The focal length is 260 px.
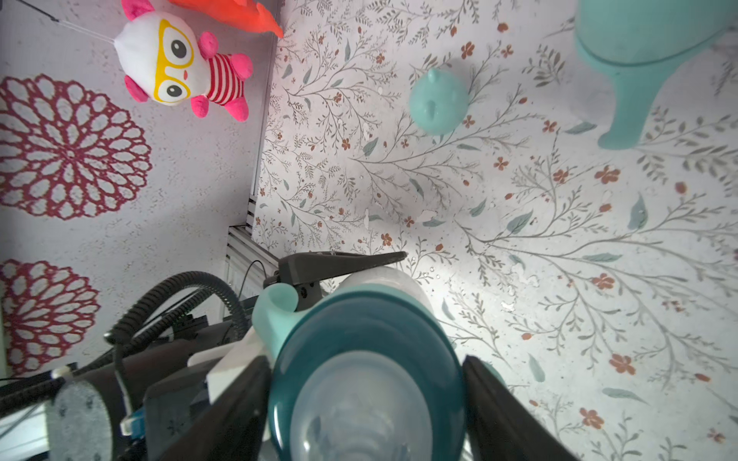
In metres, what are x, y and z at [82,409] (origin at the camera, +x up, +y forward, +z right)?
(-0.092, 0.138, -0.152)

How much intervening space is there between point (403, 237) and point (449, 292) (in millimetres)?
95

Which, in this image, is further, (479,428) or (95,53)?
(95,53)

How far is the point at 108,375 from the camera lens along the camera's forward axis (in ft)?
0.472

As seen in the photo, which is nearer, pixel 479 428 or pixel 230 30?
pixel 479 428

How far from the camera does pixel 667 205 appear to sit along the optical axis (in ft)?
0.736

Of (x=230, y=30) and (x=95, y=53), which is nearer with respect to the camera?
(x=95, y=53)

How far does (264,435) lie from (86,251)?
0.601 metres

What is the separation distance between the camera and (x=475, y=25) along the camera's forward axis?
30.6 cm

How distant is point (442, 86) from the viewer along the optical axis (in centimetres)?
28.4

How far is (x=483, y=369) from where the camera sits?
0.284 feet

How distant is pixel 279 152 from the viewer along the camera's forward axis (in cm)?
53.2

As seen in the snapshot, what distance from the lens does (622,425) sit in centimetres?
24.9

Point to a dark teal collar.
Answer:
(359, 317)

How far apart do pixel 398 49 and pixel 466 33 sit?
0.094 m

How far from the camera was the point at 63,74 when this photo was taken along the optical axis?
38.5cm

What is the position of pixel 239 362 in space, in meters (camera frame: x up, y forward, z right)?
(-0.052, 0.106, -0.052)

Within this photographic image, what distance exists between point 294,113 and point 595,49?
455mm
